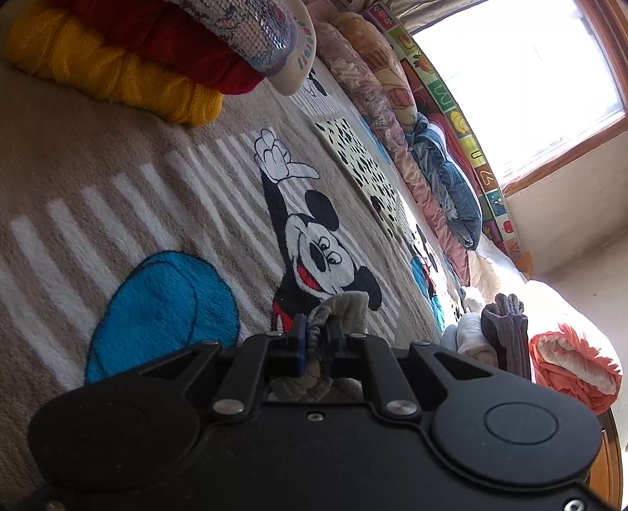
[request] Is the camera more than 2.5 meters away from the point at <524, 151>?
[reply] No.
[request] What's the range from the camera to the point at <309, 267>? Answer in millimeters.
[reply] 259 millimeters.
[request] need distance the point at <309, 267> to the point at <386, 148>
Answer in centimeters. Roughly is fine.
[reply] 86 centimeters.
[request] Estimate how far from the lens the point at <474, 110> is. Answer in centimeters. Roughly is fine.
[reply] 125 centimeters.
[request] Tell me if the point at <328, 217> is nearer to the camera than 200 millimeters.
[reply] No.
